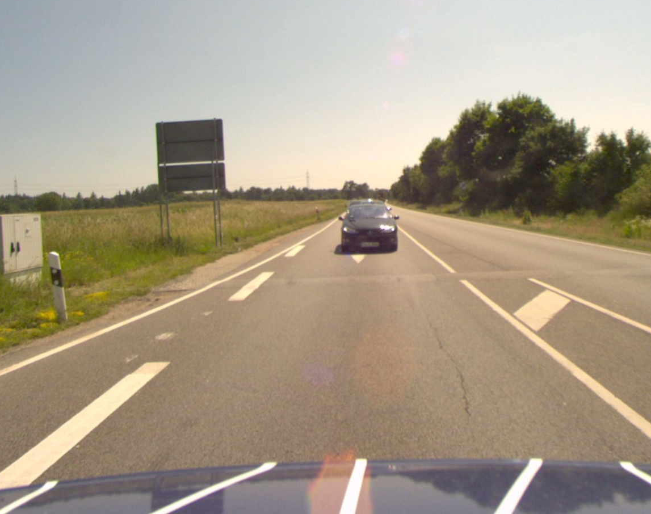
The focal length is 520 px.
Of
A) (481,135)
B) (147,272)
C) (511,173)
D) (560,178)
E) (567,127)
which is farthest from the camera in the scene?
(481,135)

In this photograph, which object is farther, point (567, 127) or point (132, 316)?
point (567, 127)

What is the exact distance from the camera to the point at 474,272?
1103cm

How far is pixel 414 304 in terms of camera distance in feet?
26.6

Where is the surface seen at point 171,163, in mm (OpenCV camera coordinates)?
(-5121, -3222, 17711)

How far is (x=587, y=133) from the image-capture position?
112 feet

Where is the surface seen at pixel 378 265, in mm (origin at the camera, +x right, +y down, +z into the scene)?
(1367, 186, 12833)

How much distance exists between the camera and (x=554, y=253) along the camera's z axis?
1389 cm

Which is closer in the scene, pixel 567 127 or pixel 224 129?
pixel 224 129

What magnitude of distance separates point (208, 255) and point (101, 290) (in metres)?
5.06

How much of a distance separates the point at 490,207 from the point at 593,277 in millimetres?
35712

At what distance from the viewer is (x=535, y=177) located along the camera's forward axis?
115 ft

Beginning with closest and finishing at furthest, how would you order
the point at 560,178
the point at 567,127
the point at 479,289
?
the point at 479,289
the point at 560,178
the point at 567,127

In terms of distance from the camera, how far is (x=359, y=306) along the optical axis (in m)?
8.18

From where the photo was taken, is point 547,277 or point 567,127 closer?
point 547,277

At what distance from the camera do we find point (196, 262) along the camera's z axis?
14.7m

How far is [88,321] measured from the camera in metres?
8.10

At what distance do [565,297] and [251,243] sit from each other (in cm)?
1563

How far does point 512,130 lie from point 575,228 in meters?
25.9

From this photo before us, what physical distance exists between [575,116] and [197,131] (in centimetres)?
2749

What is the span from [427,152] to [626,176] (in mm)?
48369

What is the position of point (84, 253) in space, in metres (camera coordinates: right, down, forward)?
(-6.35, -0.16, 14.36)

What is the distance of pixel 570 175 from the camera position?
28.6m
